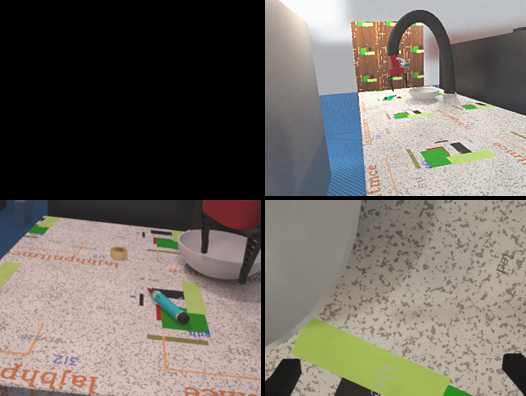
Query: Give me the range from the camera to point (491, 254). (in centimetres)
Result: about 19.5 cm
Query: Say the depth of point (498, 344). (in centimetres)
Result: about 20.2 cm
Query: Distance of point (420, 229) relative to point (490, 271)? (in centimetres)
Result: about 5.7 cm
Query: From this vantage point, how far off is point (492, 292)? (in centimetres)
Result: about 19.8 cm
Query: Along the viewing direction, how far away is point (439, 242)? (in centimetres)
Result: about 19.3 cm
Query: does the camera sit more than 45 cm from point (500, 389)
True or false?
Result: false
